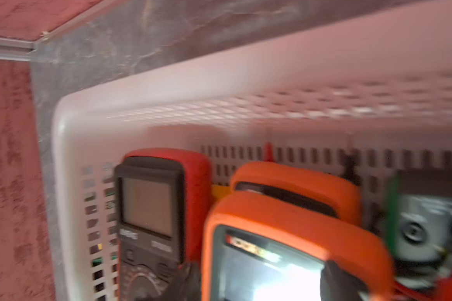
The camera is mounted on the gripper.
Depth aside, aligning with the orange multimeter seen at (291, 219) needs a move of 14 mm right and 5 mm up.
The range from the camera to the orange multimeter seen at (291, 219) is 113 mm.
